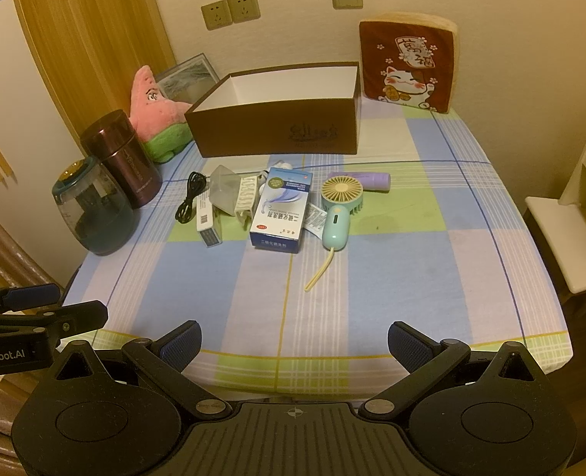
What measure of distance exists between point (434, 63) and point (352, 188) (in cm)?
41.0

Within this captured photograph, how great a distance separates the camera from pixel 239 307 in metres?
0.348

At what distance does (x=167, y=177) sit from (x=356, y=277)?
1.532ft

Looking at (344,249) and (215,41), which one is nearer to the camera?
(344,249)

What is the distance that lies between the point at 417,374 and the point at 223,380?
275 mm

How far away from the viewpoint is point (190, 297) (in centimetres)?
37.1

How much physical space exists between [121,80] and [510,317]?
0.879 m

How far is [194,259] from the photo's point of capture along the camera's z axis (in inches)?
16.40

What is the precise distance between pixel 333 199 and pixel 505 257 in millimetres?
267

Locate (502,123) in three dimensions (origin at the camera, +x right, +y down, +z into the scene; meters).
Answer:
(0.759, -0.432, 0.785)

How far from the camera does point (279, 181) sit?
0.408 metres

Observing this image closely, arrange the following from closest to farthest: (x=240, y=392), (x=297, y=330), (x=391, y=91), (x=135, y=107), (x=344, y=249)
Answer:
(x=240, y=392), (x=297, y=330), (x=344, y=249), (x=135, y=107), (x=391, y=91)

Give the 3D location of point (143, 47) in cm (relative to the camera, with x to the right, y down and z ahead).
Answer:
(-41.2, -53.5, 59.0)

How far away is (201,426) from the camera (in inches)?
1.87

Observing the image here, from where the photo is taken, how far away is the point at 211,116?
1.691 ft

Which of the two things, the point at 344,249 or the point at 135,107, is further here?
the point at 135,107

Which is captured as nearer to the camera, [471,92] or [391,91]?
[391,91]

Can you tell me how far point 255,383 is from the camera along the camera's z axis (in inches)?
11.03

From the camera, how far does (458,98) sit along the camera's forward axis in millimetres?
764

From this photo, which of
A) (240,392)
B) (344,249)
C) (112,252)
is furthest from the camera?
(112,252)

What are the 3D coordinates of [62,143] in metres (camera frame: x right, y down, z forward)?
(-0.541, -0.233, 0.489)

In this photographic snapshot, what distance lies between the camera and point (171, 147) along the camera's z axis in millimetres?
612

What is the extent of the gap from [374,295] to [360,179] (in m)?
0.197
